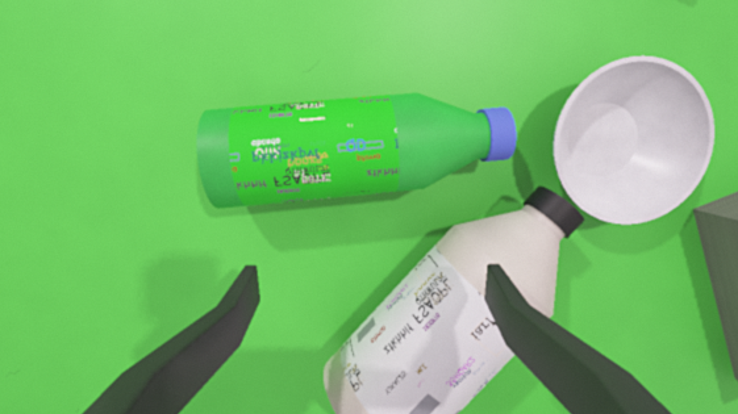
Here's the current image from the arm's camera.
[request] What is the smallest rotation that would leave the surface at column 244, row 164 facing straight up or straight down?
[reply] 4°
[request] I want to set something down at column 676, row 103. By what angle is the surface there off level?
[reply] 52°
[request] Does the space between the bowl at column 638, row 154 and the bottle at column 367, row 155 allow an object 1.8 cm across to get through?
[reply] yes
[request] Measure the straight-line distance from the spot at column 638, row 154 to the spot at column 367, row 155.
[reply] 18.4 cm
